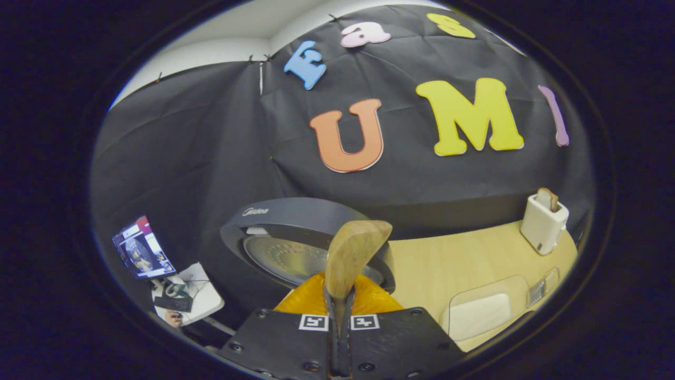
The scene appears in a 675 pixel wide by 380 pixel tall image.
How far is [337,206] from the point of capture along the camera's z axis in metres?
0.135

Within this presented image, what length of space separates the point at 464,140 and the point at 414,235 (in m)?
0.473

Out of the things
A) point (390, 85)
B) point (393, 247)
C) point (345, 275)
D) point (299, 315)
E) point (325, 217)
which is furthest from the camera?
point (393, 247)

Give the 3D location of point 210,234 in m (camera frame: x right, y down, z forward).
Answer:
(-0.718, 0.183, 0.799)

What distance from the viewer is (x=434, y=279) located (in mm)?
415

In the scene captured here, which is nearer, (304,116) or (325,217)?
(325,217)

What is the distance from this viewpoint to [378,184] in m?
0.650

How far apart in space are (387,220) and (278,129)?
0.699m

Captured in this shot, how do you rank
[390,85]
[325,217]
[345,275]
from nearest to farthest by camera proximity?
[345,275] → [325,217] → [390,85]

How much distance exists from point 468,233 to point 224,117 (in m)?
1.258

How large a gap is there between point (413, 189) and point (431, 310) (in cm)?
46.7

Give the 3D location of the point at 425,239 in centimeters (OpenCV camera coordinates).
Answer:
(36.3, 15.3, 61.9)

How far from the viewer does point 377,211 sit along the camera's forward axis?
0.705 metres

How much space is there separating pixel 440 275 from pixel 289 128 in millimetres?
905

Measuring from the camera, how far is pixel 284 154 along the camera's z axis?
0.791 metres

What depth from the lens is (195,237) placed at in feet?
2.457

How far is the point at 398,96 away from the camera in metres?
0.472

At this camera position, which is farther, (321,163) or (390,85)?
(321,163)

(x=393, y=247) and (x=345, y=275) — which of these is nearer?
(x=345, y=275)

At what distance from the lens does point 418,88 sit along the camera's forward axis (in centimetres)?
41.7

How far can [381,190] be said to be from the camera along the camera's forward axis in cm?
65.5

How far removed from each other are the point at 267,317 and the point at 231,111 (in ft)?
3.056

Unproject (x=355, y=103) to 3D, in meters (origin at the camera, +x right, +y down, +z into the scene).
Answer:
(0.080, -0.455, 0.567)
